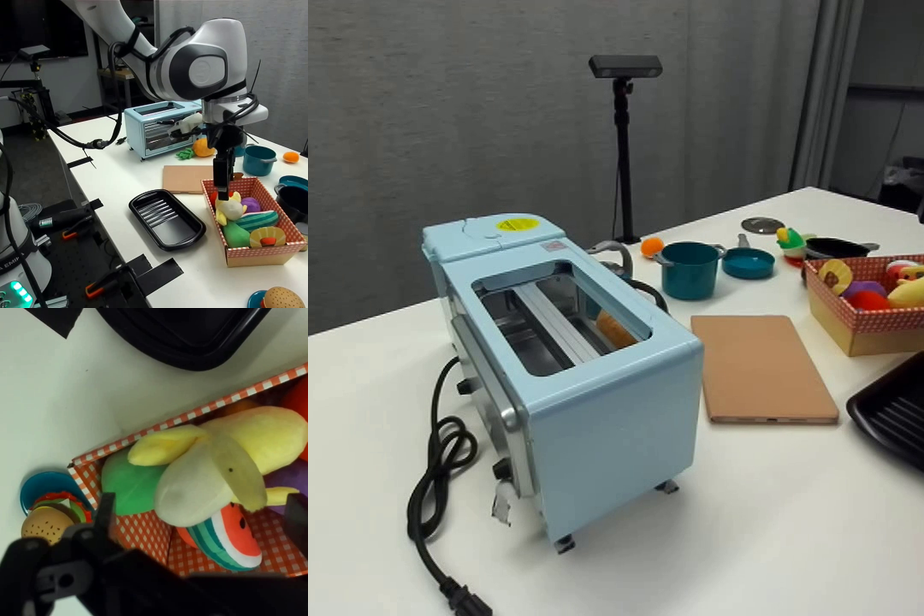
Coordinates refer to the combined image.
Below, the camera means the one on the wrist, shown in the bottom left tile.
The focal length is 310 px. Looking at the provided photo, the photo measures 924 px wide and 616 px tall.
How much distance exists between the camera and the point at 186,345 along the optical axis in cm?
28.9

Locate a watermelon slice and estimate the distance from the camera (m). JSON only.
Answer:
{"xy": [237, 537], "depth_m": 0.271}

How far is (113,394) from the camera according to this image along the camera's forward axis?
0.33 meters

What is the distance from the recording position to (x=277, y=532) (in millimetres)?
322

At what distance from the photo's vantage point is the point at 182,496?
0.669ft

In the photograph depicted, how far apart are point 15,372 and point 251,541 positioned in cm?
28.5

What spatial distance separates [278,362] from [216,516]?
15.7 centimetres

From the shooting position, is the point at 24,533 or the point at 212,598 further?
the point at 24,533

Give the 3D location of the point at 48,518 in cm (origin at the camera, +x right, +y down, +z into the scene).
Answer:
(-11.5, 6.1, 33.4)

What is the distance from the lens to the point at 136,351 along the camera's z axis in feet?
1.00

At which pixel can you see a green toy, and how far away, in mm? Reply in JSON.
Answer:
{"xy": [132, 490], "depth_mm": 252}

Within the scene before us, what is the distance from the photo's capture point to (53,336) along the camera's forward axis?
0.991 feet

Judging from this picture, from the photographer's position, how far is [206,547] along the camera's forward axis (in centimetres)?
27.3

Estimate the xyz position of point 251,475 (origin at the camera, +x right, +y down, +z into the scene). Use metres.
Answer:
(0.052, 0.007, 0.170)

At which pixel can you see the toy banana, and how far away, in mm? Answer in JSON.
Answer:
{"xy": [227, 457], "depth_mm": 179}

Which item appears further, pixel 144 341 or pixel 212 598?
pixel 144 341

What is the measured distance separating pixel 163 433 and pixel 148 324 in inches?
4.57

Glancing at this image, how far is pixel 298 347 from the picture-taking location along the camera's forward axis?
0.29 m

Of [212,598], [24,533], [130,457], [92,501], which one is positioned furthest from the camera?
[24,533]

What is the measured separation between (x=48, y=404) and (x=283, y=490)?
246 millimetres
